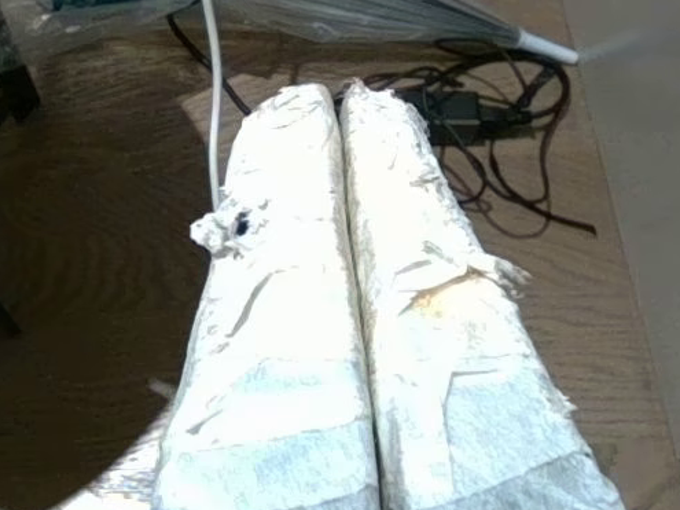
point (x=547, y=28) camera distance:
89.2 cm
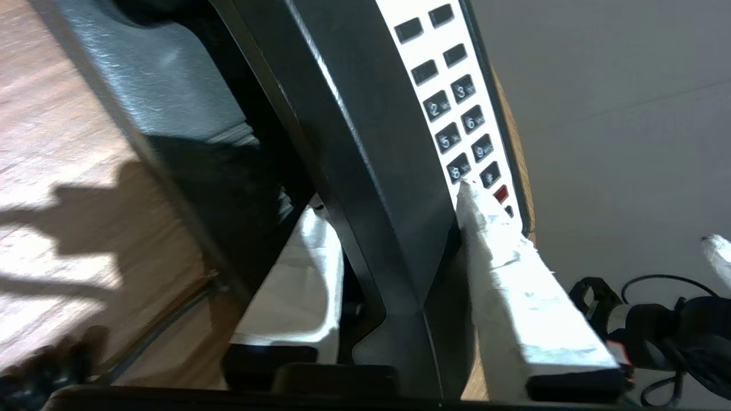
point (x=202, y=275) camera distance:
14.5 cm
